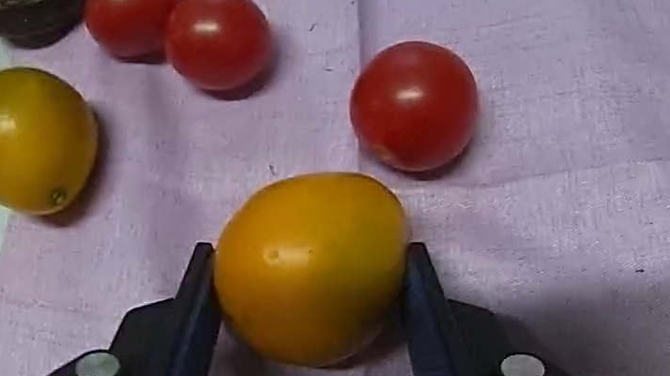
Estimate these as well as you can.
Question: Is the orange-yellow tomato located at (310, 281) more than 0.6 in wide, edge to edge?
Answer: Yes

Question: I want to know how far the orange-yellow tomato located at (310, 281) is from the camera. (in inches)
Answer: Approx. 3.9 in

